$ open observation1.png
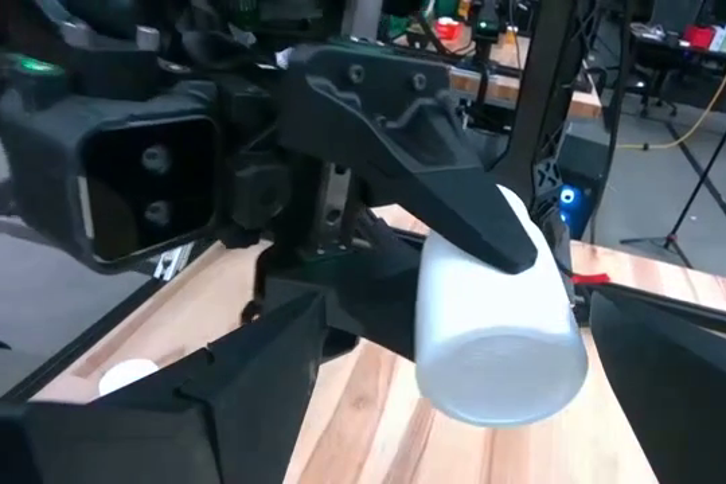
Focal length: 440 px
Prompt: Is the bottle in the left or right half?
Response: right

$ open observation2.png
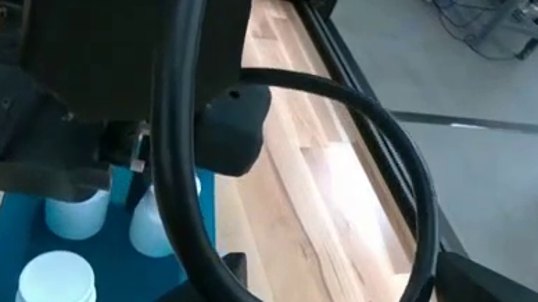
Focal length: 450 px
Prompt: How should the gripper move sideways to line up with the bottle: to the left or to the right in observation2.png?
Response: left

